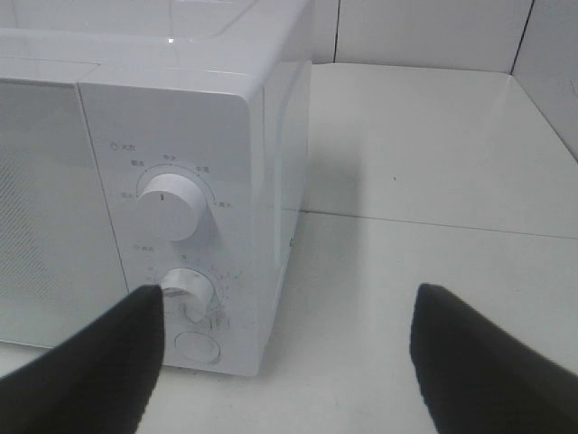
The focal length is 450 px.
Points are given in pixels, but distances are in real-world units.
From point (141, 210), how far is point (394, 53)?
2.774ft

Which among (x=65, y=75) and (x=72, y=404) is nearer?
(x=72, y=404)

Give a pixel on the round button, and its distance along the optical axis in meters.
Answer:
(196, 345), 0.347 meters

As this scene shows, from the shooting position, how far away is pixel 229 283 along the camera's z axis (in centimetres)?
30.5

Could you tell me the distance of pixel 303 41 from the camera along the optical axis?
0.416 metres

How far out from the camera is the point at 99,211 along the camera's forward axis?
0.286 m

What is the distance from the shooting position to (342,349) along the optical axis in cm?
40.2

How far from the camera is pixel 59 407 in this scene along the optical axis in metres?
0.066

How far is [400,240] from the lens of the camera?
0.527 m

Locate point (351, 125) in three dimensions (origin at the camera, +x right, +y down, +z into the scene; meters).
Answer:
(0.109, -0.128, 0.779)

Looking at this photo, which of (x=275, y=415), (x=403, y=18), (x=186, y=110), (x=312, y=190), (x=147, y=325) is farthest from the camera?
(x=403, y=18)

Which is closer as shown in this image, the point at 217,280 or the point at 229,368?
the point at 217,280

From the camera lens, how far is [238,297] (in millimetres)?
312

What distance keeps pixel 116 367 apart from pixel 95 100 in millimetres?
188

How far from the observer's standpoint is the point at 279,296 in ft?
1.418

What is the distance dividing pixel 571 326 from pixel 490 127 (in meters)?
0.435

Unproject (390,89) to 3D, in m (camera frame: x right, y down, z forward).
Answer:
(0.208, -0.225, 0.925)

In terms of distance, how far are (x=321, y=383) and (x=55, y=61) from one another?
302 mm
